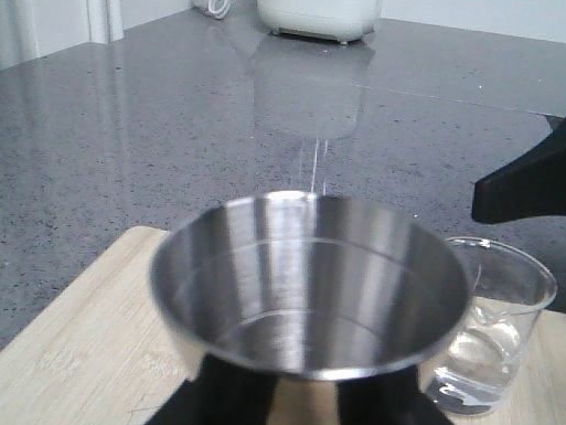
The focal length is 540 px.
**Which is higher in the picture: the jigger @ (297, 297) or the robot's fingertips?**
the jigger @ (297, 297)

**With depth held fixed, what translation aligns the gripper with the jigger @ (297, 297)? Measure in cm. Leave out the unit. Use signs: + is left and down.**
0.0, -2.2

